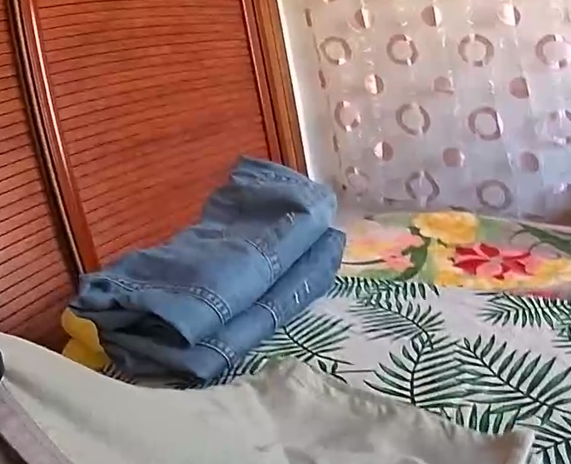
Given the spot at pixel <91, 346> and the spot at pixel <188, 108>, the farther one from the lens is the spot at pixel <188, 108>.
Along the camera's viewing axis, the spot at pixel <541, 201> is 1.96 meters out.
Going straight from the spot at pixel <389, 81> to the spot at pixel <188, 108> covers 1.22 meters.
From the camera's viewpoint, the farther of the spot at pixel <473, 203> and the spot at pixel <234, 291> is the spot at pixel <473, 203>.
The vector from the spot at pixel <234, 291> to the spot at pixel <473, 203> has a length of 1.89 meters.
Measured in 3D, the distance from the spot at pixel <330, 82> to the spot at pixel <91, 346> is 1.88 meters.
